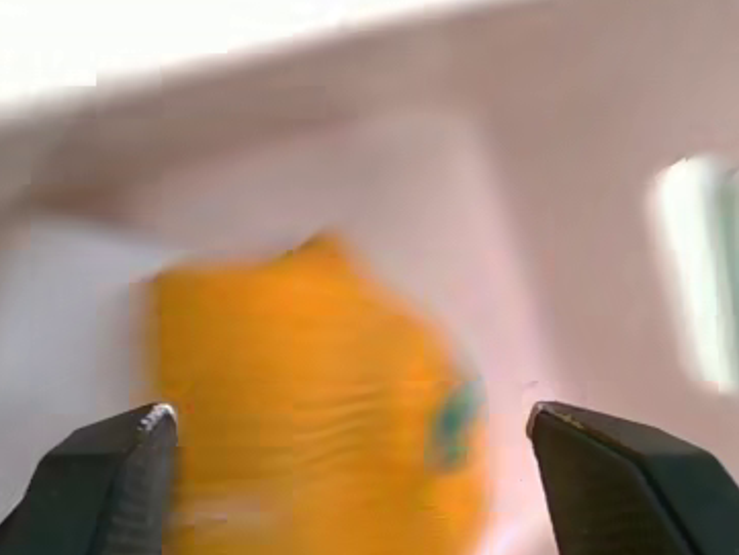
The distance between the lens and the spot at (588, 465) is 3.4 inches.
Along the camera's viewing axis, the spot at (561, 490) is 3.8 inches out.
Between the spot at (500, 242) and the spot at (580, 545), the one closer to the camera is the spot at (580, 545).
